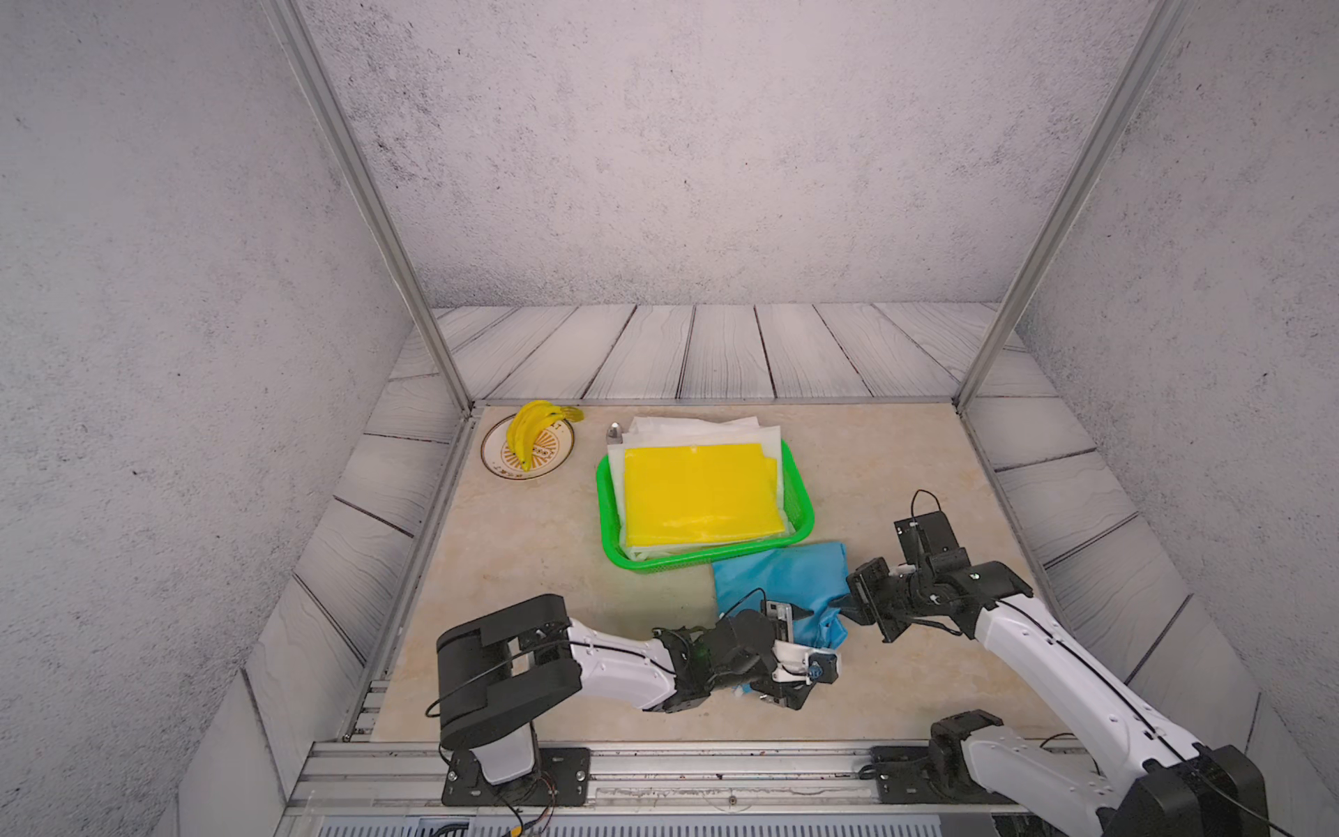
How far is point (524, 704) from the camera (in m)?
0.435
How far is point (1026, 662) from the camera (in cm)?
51.3
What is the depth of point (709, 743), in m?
0.779
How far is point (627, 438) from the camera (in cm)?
101.4
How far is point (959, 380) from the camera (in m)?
1.236
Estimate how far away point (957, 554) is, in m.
0.643
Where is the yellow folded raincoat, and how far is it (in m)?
(689, 489), 0.962 m
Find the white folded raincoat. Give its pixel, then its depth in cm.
(641, 432), 101.2 cm
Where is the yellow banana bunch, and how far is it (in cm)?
(531, 417), 112.4 cm
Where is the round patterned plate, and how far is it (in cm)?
(553, 447), 114.6 cm
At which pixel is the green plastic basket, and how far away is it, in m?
(800, 505), 0.937 m
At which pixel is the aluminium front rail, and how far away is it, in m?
(832, 787), 0.742 m
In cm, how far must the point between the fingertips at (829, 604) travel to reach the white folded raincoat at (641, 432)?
45.5
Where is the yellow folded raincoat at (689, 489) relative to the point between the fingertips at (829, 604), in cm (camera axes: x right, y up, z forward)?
-21.3, 16.0, 15.7
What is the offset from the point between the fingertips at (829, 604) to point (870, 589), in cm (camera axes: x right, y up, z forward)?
3.3, 4.8, -8.6
